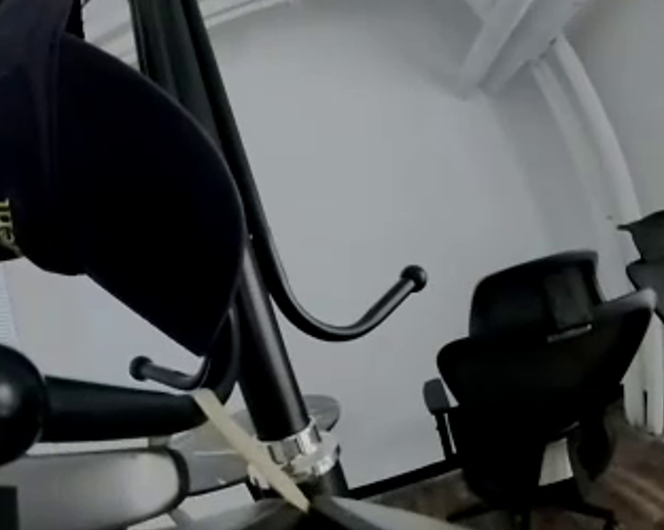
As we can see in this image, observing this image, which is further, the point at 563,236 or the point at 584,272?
the point at 563,236

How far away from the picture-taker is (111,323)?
4.894ft

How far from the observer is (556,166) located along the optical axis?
1.632 m

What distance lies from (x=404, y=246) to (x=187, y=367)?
1246mm

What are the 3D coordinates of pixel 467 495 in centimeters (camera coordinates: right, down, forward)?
(69.0, 107.3, 123.8)

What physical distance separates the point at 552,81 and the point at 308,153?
1295mm

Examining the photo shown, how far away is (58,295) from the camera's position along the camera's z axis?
4.861 feet

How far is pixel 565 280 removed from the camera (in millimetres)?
587

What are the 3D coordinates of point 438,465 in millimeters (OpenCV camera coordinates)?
(573, 1005, 1407)

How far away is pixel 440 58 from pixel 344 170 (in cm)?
95.1

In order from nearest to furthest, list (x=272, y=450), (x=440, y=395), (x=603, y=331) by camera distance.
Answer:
(x=272, y=450)
(x=603, y=331)
(x=440, y=395)

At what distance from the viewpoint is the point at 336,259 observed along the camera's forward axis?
1.572m

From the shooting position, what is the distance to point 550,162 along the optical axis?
1.644 m

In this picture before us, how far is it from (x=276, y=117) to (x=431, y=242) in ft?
3.386

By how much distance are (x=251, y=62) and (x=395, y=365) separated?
1.856 meters

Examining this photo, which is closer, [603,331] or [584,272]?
[603,331]

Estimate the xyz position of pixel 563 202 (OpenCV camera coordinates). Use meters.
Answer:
(1.262, -0.391, 1.612)

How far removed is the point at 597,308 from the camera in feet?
1.791

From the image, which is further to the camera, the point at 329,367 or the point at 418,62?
the point at 418,62

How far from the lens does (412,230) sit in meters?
1.604

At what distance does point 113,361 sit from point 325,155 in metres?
1.564

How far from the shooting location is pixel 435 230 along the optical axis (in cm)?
160.6

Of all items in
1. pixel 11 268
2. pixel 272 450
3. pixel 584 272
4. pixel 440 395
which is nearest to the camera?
pixel 272 450
